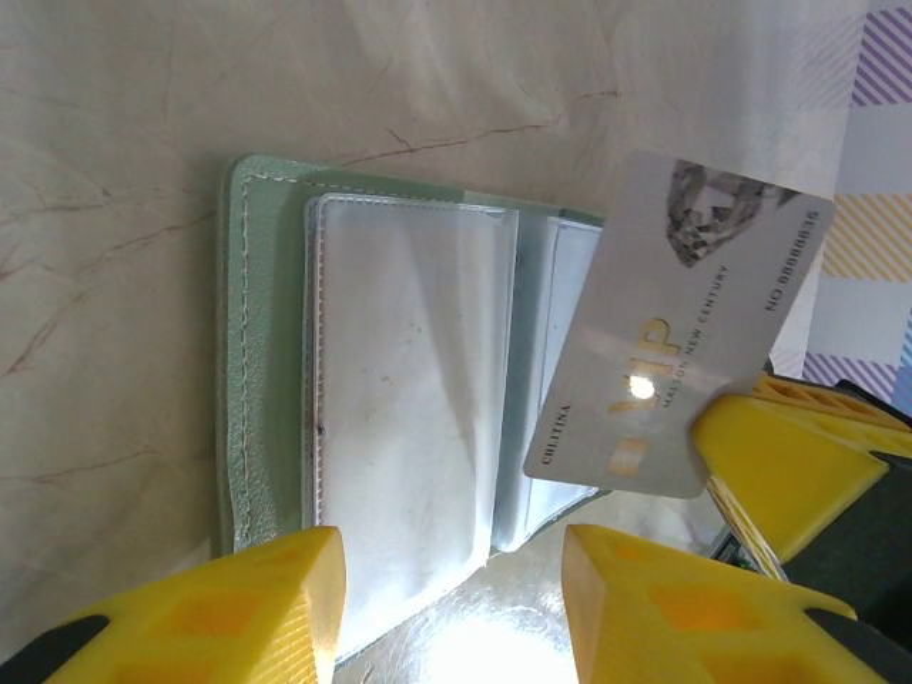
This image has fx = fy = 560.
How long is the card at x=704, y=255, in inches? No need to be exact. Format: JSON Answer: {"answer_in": 3}
